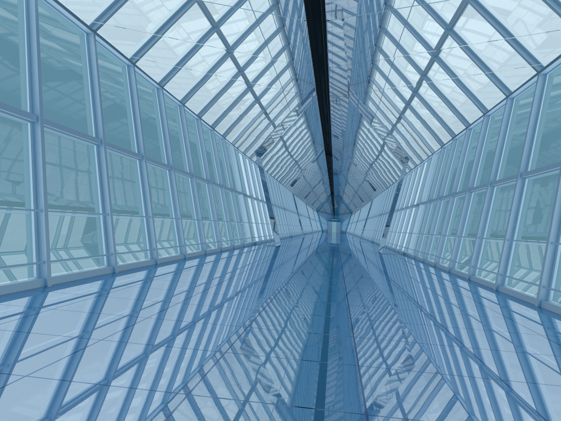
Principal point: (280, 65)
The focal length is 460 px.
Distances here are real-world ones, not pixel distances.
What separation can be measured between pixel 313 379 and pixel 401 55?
565 cm

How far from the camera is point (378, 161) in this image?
840 inches

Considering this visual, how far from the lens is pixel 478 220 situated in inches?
976

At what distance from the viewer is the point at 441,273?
39.9 ft

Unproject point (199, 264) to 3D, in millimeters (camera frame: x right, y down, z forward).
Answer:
(-1816, 4430, 10352)

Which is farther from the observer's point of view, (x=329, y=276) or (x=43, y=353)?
(x=329, y=276)

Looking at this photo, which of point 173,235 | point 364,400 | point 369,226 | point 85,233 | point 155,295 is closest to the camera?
point 364,400

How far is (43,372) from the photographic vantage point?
2.87 metres

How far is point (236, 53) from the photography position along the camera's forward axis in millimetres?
8429

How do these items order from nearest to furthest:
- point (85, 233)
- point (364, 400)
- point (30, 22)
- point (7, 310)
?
1. point (364, 400)
2. point (7, 310)
3. point (30, 22)
4. point (85, 233)

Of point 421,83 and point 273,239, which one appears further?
point 273,239

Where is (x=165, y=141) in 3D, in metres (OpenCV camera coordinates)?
(-3.18, 2.07, 12.79)

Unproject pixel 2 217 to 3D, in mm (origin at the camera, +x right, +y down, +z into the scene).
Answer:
(-21577, 11791, 35997)

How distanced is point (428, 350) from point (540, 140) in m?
29.4

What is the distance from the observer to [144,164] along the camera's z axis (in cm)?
1059

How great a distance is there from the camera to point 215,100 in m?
13.1

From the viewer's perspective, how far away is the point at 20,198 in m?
35.9

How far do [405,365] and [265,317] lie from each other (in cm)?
191

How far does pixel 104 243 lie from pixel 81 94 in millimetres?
33161

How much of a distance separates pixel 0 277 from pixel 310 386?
40.2 meters

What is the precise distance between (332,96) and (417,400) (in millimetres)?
7165

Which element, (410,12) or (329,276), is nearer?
(410,12)

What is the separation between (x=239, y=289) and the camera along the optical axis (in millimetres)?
6899
